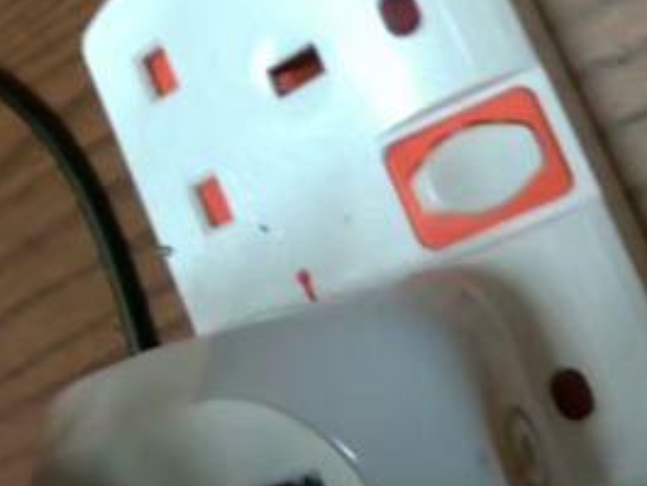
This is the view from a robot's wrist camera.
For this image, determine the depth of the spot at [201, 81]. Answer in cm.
Approx. 11.9 centimeters.

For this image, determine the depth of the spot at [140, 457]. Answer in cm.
Approx. 9.1 centimeters.

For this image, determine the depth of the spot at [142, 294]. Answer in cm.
Approx. 16.5 centimeters.

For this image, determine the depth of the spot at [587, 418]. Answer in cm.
Approx. 10.2 centimeters.

